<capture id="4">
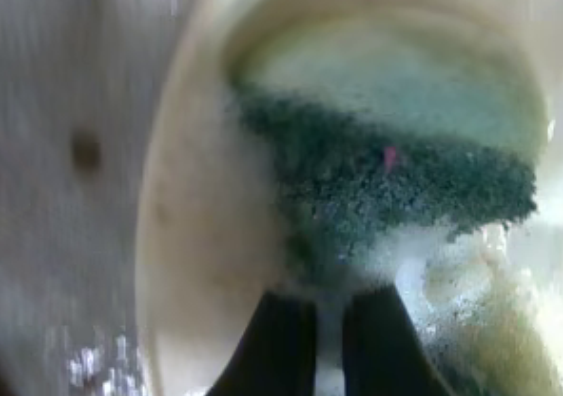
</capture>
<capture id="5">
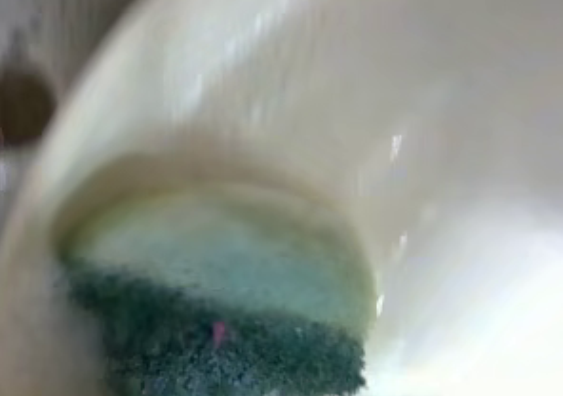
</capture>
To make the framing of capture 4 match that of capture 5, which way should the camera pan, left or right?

right

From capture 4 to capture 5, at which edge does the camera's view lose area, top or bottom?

bottom

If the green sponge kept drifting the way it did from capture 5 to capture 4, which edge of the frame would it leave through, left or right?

right

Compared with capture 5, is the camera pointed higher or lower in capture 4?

lower

